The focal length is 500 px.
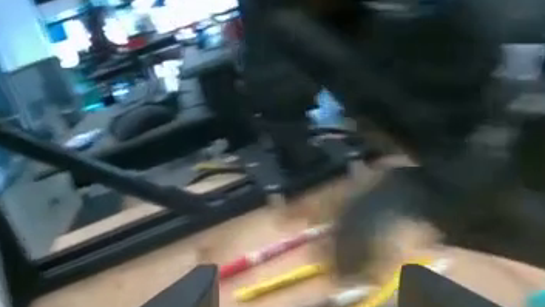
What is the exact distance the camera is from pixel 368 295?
0.38 m

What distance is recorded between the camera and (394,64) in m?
0.23

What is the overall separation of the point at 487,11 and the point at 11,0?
16.171 feet

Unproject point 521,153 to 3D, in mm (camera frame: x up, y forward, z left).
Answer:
(0, 222, -109)

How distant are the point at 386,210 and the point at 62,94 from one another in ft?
14.12

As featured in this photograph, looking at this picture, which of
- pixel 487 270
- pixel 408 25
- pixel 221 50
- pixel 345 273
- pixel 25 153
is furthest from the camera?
pixel 221 50

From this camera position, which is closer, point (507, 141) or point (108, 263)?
point (507, 141)

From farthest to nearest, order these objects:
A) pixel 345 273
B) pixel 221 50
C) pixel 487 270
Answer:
pixel 221 50, pixel 487 270, pixel 345 273

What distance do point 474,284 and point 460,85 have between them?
201mm

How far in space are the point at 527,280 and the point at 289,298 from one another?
181 mm

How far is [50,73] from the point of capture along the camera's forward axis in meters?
4.07

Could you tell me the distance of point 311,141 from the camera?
2.056 ft

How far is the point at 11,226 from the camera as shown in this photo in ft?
1.80

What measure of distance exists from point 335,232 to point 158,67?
12.105 feet

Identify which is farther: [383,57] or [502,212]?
[383,57]

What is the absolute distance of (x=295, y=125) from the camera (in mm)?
610

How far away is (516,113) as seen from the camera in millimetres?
216

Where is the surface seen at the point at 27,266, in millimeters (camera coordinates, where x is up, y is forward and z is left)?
(-128, 553, 279)

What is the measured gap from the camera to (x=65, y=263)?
23.20 inches

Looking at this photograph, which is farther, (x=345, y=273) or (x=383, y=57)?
(x=383, y=57)

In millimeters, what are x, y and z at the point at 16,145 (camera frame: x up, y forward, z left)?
(8, 532, 274)

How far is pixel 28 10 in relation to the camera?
4390mm
